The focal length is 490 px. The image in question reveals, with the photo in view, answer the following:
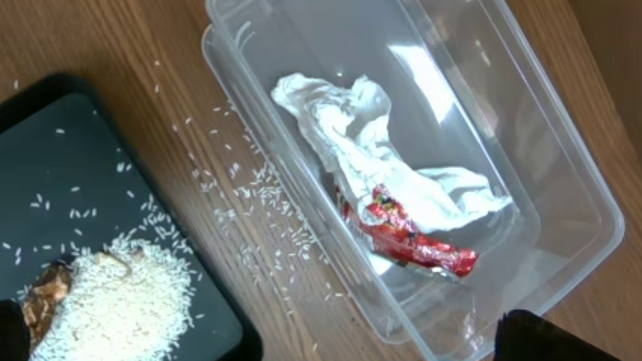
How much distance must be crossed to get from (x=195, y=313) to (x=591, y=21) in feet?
1.533

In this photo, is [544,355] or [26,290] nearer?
[544,355]

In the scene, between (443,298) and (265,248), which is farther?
(443,298)

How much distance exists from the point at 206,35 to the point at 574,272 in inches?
13.26

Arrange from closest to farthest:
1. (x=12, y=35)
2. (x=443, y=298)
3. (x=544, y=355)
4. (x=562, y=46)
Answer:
(x=544, y=355), (x=12, y=35), (x=443, y=298), (x=562, y=46)

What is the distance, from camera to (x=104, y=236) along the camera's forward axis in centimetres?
37.6

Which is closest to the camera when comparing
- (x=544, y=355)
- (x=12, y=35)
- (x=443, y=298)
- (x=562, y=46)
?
(x=544, y=355)

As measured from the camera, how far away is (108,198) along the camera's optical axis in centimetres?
37.5

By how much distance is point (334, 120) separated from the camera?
0.365m

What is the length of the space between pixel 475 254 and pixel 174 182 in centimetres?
25.2

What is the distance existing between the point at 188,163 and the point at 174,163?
1.1 cm

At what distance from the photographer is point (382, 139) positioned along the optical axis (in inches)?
15.43

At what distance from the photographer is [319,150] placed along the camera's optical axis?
39.2 centimetres

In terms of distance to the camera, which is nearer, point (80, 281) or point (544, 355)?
point (544, 355)

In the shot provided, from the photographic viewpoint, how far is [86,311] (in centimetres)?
37.3

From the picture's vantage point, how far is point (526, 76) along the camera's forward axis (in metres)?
0.381

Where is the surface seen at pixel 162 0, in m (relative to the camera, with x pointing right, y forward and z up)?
(-0.130, 0.384, 0.148)

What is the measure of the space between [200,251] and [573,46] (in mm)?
412

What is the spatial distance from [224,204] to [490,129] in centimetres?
25.2

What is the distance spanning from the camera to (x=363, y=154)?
37.4 cm

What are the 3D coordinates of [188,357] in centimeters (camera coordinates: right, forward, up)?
(-11.1, 40.3, -14.6)

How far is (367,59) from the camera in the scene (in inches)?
17.25

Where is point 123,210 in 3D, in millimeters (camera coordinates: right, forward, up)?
(-159, 379, -24)
